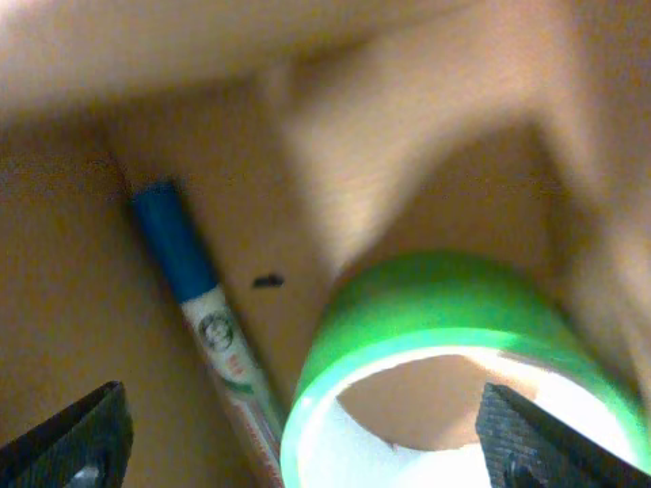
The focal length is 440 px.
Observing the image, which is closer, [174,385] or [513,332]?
[513,332]

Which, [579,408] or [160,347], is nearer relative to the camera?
[579,408]

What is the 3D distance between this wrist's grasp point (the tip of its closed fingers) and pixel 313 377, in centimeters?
1.6

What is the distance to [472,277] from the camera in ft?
0.409

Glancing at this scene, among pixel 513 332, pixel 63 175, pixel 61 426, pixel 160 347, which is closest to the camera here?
pixel 61 426

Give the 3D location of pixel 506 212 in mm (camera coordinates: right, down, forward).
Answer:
(55, -10, 137)

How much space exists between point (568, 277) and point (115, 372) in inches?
5.48

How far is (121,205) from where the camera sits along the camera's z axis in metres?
0.145

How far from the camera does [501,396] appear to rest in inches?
3.43

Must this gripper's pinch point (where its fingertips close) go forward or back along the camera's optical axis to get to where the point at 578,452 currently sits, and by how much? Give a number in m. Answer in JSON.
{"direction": "back", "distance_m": 0.029}

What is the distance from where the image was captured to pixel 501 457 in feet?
0.284

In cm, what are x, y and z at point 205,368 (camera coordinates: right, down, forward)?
(-4.6, 4.8, 16.7)

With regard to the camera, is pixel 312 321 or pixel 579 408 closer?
pixel 579 408

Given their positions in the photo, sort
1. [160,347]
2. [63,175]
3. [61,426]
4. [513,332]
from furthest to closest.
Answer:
1. [160,347]
2. [63,175]
3. [513,332]
4. [61,426]

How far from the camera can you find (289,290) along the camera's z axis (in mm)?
154

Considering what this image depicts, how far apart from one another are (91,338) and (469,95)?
0.417ft

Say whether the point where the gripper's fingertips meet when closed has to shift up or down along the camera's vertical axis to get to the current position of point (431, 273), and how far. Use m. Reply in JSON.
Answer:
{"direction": "up", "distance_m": 0.026}

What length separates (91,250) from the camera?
129mm

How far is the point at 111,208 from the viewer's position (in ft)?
0.461

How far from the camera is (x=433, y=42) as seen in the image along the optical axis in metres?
0.123

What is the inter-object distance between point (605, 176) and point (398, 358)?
6.5cm

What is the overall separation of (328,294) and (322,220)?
0.027 metres

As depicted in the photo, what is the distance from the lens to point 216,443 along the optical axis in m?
0.169

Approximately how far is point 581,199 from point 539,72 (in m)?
0.036

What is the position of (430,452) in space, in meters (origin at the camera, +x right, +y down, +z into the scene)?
(0.040, 0.079, 0.168)

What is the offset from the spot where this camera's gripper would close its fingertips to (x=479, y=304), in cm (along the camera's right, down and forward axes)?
(4.1, -2.0, 1.3)

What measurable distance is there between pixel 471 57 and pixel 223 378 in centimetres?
13.0
